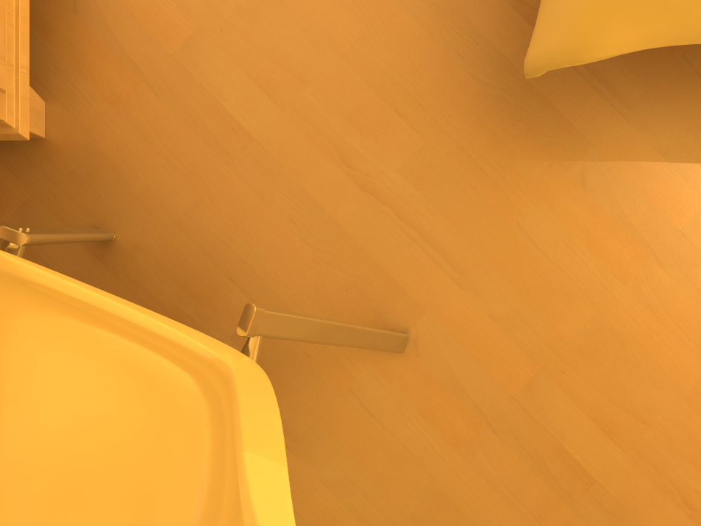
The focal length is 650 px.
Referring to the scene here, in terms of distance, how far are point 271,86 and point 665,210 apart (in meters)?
0.68

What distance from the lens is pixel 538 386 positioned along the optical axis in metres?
1.08

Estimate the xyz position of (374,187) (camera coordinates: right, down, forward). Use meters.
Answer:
(0.04, -0.13, 1.08)

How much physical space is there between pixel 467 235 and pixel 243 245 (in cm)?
37

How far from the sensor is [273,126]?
3.53 ft

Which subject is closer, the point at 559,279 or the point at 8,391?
the point at 8,391

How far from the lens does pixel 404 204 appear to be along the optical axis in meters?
1.08

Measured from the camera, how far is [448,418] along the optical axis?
1.08 m

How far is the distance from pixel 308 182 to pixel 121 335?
0.50m

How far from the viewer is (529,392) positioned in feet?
3.55

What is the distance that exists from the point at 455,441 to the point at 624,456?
0.28 metres

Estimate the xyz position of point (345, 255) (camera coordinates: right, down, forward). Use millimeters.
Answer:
(-9, -12, 1078)

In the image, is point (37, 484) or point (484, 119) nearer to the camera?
point (37, 484)

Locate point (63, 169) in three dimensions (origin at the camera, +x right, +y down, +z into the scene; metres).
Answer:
(-0.47, -0.15, 1.07)

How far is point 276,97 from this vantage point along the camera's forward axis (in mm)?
1077

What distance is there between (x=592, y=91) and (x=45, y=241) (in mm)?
862

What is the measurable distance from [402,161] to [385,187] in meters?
0.05

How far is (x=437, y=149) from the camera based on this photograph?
1.08 metres

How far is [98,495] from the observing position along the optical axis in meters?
0.66

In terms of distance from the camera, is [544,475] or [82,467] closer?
[82,467]

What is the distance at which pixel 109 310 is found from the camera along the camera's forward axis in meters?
0.63
